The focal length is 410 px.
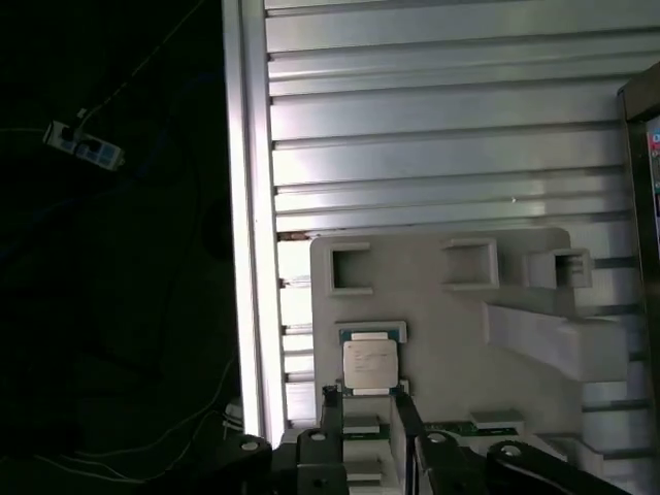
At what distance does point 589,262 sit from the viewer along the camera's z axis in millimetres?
297

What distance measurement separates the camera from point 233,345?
1.158m

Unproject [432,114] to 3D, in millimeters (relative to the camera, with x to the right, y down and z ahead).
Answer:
(90, -120, 349)

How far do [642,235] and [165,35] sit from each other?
1.286 meters

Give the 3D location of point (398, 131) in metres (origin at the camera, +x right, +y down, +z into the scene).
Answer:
(0.061, -0.106, 0.350)

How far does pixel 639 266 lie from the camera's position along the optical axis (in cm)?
32.4

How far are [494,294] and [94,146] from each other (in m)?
1.217

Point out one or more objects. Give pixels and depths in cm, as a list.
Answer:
- grey fixture plate [454, 341]: 33.4 cm
- cpu [370, 365]: 32.0 cm

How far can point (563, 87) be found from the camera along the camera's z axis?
34.6 cm

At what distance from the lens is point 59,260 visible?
3.849 ft

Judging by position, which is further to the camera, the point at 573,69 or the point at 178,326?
the point at 178,326

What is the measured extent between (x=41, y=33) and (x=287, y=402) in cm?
141.3

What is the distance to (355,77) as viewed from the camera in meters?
0.353

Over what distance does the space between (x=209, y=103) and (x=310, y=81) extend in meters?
0.926

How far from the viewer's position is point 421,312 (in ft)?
1.101

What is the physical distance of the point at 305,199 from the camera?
350mm

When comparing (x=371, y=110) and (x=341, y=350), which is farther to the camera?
(x=371, y=110)

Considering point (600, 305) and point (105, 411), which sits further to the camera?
point (105, 411)
